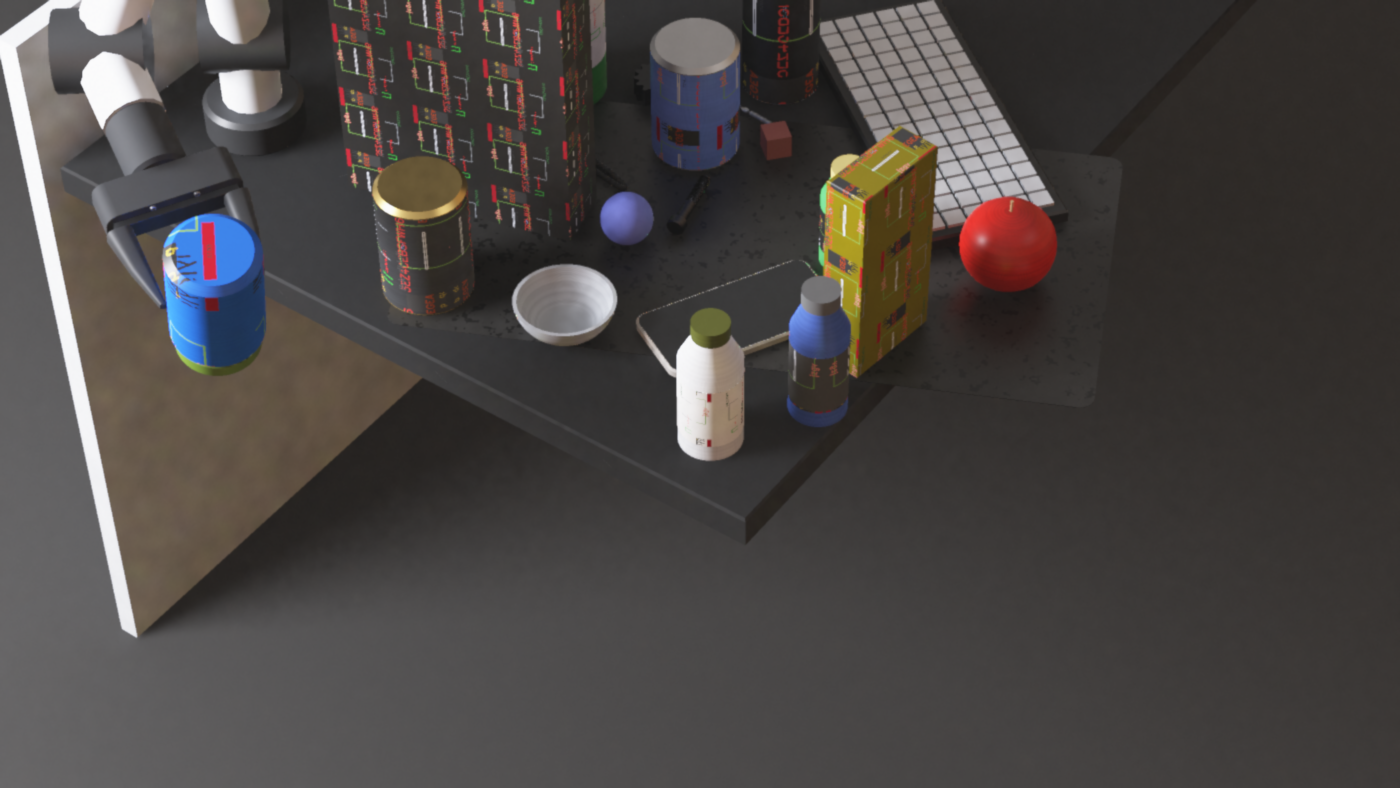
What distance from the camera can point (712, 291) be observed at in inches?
95.56

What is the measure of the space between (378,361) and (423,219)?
81.7cm

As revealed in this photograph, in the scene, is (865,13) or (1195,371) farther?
(1195,371)

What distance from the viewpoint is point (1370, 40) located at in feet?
11.928

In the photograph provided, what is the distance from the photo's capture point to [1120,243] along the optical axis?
3382 millimetres

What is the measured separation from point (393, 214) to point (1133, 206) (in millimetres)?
1302

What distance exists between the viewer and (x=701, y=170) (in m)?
2.541

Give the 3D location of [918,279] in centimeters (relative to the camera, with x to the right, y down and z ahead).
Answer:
(17.0, -8.9, 236.7)

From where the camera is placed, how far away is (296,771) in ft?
9.393

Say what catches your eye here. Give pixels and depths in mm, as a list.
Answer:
- jar (215, 293): 2143 mm
- can (424, 235): 2355 mm

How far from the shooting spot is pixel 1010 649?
2.966 meters

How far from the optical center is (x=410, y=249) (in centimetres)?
236.6

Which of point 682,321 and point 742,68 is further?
point 742,68

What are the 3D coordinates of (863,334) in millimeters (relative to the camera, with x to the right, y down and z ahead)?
(126, -46, 2340)

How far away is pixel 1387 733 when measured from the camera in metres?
2.891

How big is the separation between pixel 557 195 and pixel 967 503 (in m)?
0.807

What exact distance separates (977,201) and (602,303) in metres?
0.326

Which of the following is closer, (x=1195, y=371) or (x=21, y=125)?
(x=21, y=125)
